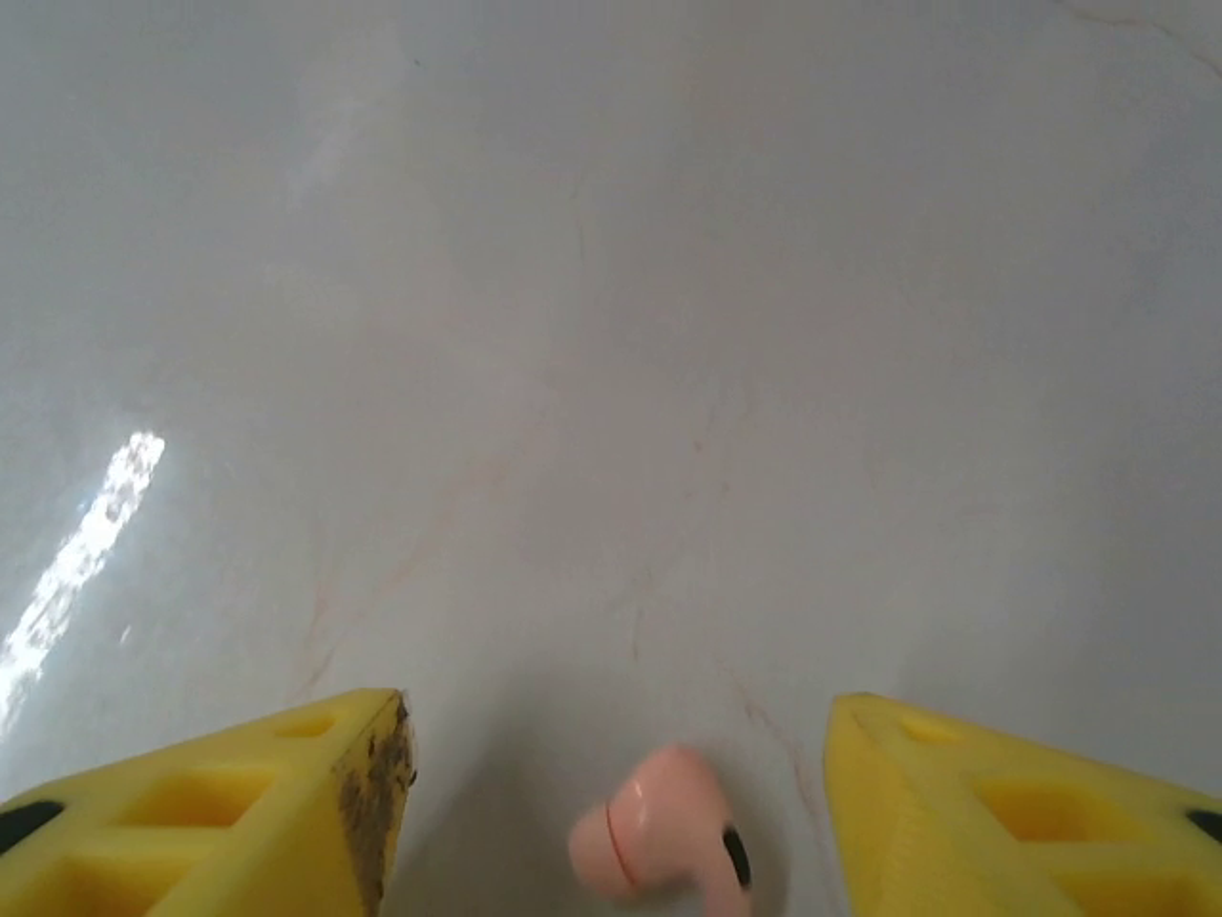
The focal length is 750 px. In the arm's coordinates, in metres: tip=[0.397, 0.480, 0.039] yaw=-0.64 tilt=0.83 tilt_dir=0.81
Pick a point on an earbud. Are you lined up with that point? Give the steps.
Earbud: at (663, 831)
Spot straight below the gripper: (603, 728)
Offset right in the image ≈ 0.007 m
Offset up in the image ≈ -0.012 m
Image right, in the arm's axes = (cos(yaw), sin(yaw)) = (cos(-0.64), sin(-0.64)) = (0.802, -0.597)
Image up, in the arm's axes = (-sin(yaw), cos(yaw)) = (0.597, 0.802)
Move = offset right · image right + offset up · image up = 0.007 · (0.802, -0.597) + (-0.012) · (0.597, 0.802) = (-0.002, -0.014) m
Target = tip + move = (0.397, 0.480) + (-0.002, -0.014) = (0.395, 0.466) m
Length of the move = √((-0.002)² + (-0.014)²) = 0.014 m
Lined up (within 0.02 m)? 0.014 < 0.02, so yes
